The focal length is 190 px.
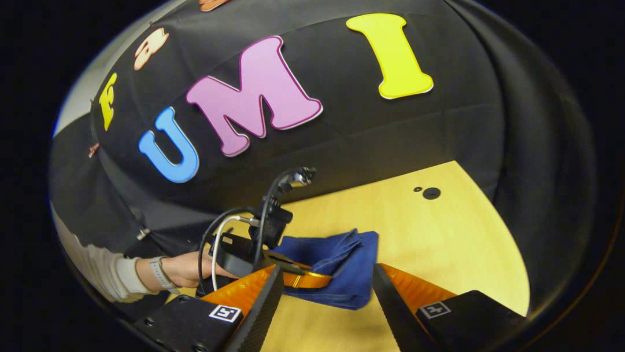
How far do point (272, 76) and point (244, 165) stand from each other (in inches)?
14.15

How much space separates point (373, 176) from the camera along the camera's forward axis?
0.60m

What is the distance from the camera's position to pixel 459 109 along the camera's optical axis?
1.294ft

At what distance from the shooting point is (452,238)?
300 mm

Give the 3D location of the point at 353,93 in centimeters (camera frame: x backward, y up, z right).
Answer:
(-44.0, 25.0, 10.6)

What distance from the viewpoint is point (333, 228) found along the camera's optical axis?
53.4 cm

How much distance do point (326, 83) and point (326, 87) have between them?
0.01 m

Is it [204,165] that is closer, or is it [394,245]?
[394,245]

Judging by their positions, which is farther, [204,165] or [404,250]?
[204,165]

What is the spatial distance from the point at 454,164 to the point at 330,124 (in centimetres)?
44.2

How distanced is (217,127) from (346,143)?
431mm

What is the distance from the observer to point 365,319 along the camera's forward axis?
23.8cm

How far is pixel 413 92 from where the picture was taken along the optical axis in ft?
1.32

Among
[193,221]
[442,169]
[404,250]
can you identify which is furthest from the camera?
[193,221]

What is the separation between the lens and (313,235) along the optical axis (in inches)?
21.51

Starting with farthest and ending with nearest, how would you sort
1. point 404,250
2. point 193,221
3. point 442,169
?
1. point 193,221
2. point 442,169
3. point 404,250

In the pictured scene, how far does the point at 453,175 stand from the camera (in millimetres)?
456

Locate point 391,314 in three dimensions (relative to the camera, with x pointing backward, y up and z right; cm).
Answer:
(-7.8, -10.1, 5.0)

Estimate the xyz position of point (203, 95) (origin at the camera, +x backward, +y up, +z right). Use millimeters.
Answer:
(-481, 305, -360)

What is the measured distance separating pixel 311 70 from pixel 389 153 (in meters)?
0.36

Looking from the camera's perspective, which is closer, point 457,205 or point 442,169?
point 457,205

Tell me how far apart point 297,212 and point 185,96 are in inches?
25.90

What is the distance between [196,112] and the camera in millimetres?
518
